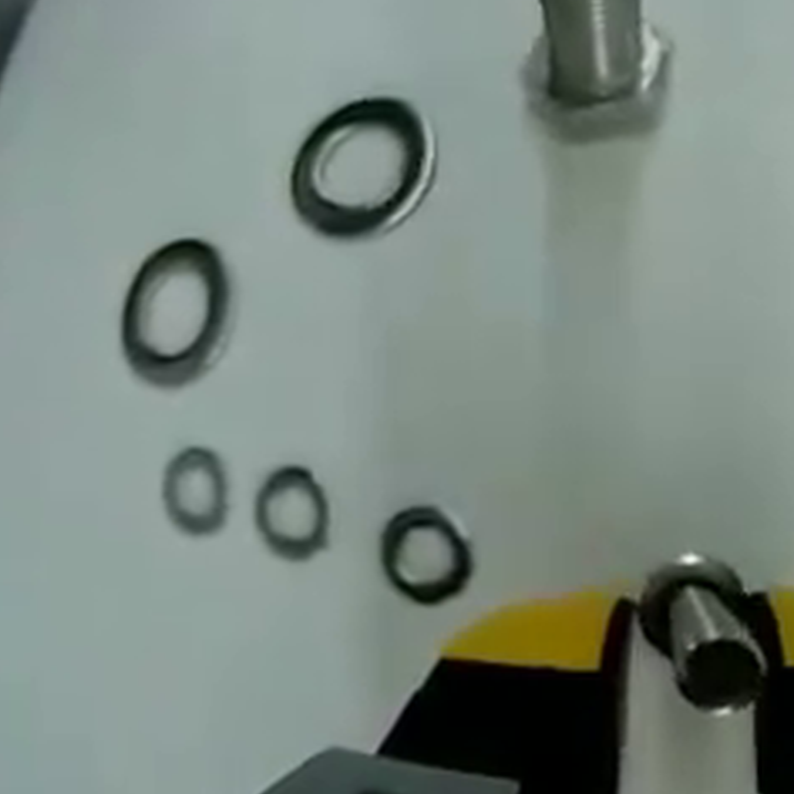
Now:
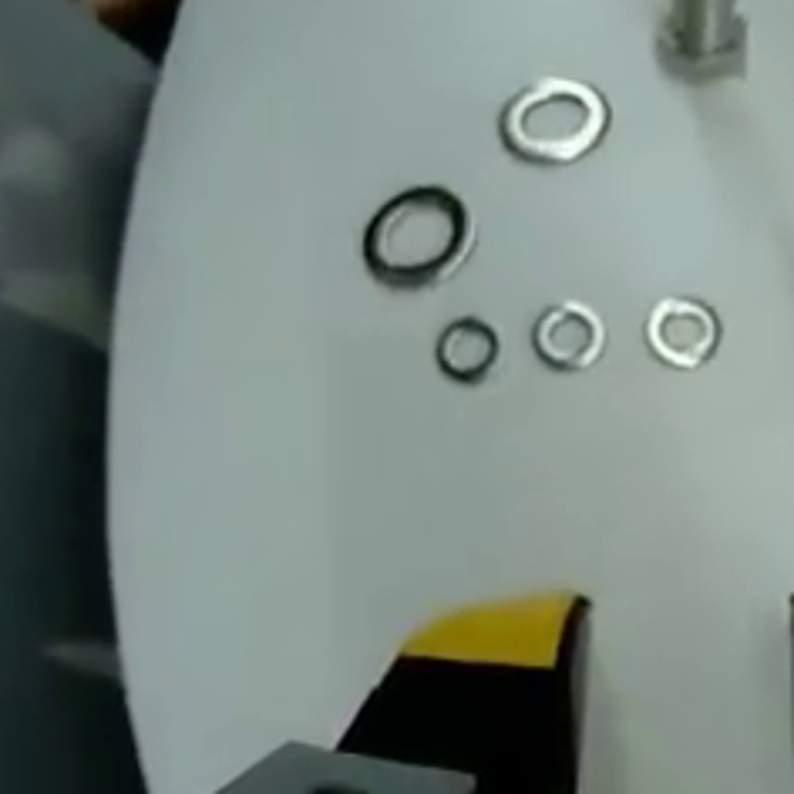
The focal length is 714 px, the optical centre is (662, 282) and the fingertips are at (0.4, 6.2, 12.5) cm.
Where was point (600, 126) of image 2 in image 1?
[424, 183]
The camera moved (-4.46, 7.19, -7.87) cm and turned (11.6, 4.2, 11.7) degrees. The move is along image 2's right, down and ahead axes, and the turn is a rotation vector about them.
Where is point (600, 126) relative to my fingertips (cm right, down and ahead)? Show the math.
Match in image 1: (424, 183)
Lens distortion: small
With the camera's turn undone = (424, 183) rotated by (-11.6, -4.2, -11.7) degrees = (364, 384)
Disparity in y = 384 - 126 = 258 px
Pixels from centre = 384 - 282 = 102 px
Depth = (focal length * move down - pixels from centre * move ahead) / disparity = (714 * 7.19 - 102 * (-7.87)) / 258 = (5133.66 - (-802.74)) / 258 = 5936.4 / 258 = 23.0 cm
Right of the camera = (x - centre x) * depth / focal length = (600 - 662) * 23.0 / 714 = -2.0 cm
Down from the camera = (y - centre y) * depth / focal length = (126 - 282) * 23.0 / 714 = -5.0 cm
Offset = (right, down, depth) - fingertips = (-2.0, -5.0, 23.0) - (0.4, 6.2, 12.5) = (-2.4, -11.2, 10.5) cm
Would the fingertips close on that exact spot? no
